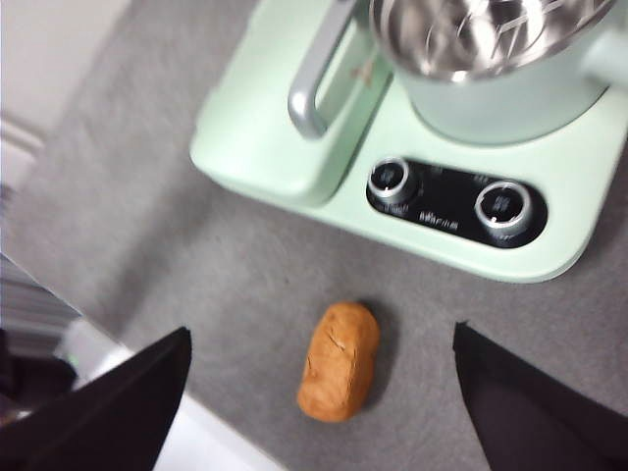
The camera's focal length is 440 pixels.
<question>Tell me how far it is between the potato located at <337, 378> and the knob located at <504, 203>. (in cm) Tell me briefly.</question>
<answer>The potato located at <337, 378> and the knob located at <504, 203> are 17.2cm apart.</answer>
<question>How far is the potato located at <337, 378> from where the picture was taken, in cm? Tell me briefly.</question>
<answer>The potato located at <337, 378> appears at a camera distance of 33.0cm.</answer>
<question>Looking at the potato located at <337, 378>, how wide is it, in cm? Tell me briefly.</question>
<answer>The real-world width of the potato located at <337, 378> is close to 5.4cm.</answer>
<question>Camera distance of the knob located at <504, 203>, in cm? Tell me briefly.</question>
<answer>The estimated depth of the knob located at <504, 203> from the camera is 28.7cm.</answer>
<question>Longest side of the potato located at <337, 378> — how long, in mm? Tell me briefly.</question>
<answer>Physically, the potato located at <337, 378> is about 92mm in length.</answer>
